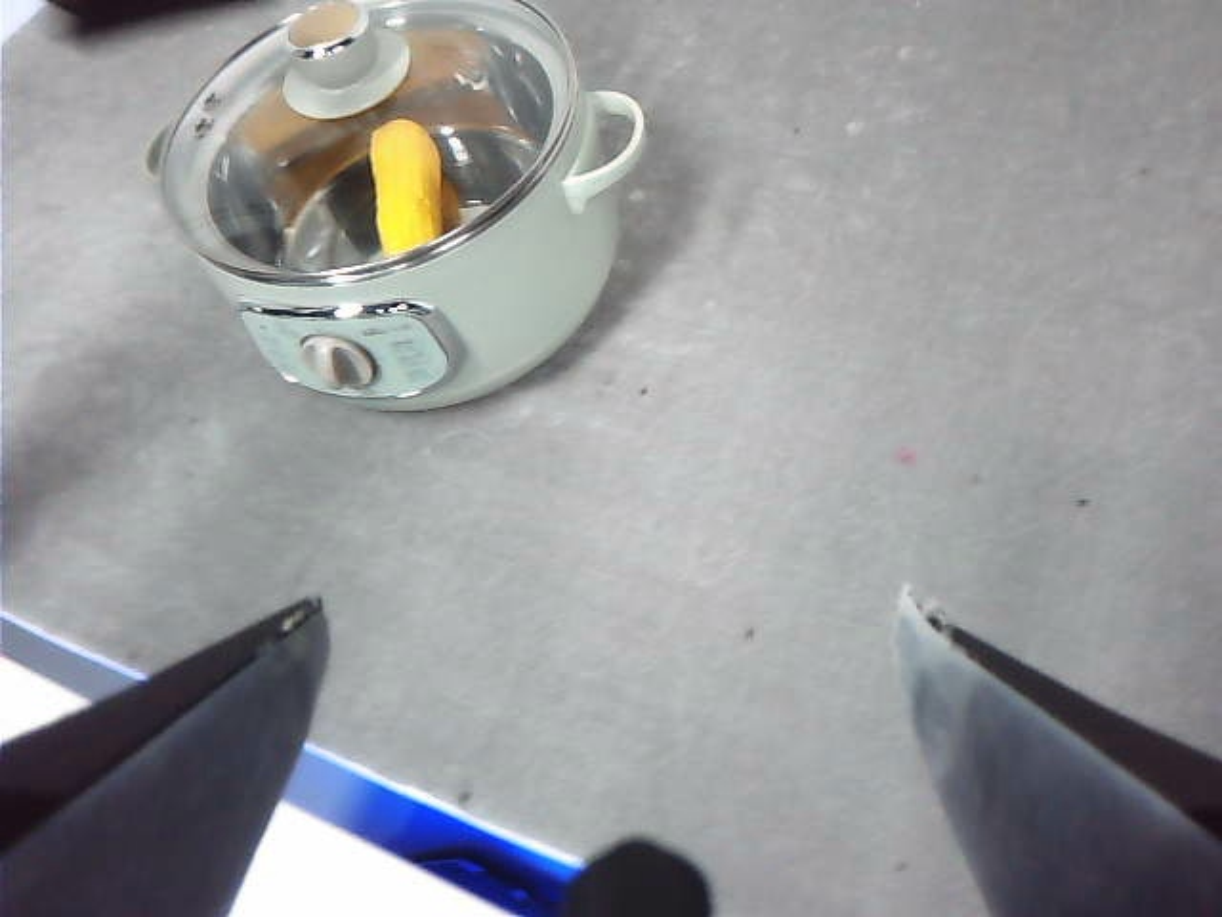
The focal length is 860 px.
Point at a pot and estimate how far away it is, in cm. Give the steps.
Pixel: (480, 287)
Endpoints: (255, 342), (562, 34)
Span in the image = sqrt((562 - 255)**2 + (342 - 34)**2) = 435 px
True span ~ 25.1 cm
Distance from the camera = focal length * true span / span in the image = 860 * 25.1 / 435 = 49.6 cm
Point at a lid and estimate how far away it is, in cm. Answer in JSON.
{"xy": [480, 115], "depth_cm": 57.3}
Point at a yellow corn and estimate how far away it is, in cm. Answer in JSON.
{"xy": [405, 182], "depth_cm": 53.4}
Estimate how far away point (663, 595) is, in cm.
46.1
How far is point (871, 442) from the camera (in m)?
0.486
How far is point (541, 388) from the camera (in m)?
0.540
